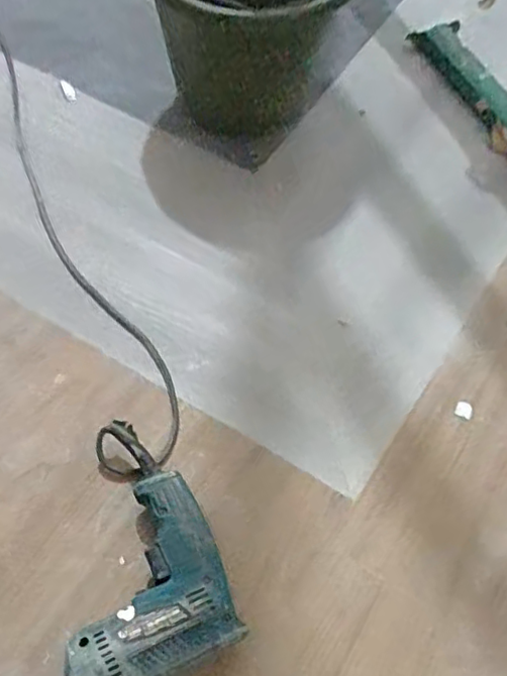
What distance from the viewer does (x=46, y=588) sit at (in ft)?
1.702

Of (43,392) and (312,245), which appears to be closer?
(43,392)

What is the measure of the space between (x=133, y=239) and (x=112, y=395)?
0.213 m

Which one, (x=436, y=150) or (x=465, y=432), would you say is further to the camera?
(x=436, y=150)

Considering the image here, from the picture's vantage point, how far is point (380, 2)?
103.5cm

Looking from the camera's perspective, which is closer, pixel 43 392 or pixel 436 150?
pixel 43 392

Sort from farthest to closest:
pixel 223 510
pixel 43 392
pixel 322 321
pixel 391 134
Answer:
pixel 391 134 > pixel 322 321 > pixel 43 392 > pixel 223 510

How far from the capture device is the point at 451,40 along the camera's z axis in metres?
0.986

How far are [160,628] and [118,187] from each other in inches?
21.64

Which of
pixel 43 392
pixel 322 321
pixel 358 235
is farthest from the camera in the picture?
pixel 358 235

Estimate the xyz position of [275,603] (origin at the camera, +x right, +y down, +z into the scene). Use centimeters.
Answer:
(2.1, 23.8, 51.9)

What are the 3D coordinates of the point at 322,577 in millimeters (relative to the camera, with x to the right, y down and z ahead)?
(64, 220, 541)

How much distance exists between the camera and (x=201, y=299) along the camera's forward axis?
71.9cm

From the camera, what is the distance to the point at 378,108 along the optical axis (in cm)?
90.4

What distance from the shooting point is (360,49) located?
977 millimetres

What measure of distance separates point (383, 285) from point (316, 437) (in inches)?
8.29

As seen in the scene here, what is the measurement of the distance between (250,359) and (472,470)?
251 mm

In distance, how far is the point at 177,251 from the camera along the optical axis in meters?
0.759

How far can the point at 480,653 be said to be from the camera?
515mm

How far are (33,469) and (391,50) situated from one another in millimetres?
744

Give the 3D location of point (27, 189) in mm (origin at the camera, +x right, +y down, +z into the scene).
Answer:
(-274, -169, 784)

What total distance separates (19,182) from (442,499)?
0.609m

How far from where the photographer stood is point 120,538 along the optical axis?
0.547 m
